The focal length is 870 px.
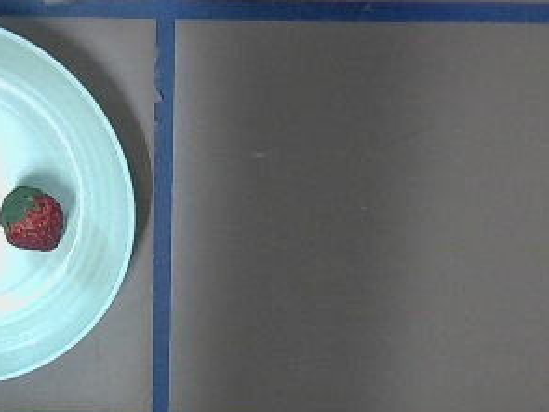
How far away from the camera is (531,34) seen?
0.452 meters

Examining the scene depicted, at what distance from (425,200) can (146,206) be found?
148 millimetres

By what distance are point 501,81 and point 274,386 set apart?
0.206 meters

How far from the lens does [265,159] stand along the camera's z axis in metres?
0.458

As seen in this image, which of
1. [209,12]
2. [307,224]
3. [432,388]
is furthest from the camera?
[432,388]

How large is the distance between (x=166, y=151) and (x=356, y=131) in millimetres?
99

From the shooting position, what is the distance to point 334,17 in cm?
44.0

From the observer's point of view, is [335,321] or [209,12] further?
[335,321]

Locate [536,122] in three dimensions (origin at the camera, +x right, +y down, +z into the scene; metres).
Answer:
(0.133, -0.042, 0.465)

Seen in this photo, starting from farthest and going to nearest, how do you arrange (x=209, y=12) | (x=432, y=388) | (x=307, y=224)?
(x=432, y=388) > (x=307, y=224) > (x=209, y=12)

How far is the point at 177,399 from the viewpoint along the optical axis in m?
0.496

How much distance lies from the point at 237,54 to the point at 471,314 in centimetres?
19.4

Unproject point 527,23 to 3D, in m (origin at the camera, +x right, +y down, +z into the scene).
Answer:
(0.124, -0.090, 0.450)

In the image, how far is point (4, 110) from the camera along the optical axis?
0.433 metres

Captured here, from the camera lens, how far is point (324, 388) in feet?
1.646

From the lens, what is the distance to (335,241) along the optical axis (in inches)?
18.71

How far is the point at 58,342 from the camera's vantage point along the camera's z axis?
0.455 m

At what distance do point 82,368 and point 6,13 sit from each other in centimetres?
19.8

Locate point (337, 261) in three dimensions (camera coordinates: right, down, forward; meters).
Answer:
(0.034, 0.031, 0.479)

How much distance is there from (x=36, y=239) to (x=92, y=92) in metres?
0.080

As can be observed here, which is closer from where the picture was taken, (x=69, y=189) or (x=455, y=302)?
(x=69, y=189)

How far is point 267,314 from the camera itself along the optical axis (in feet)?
1.590
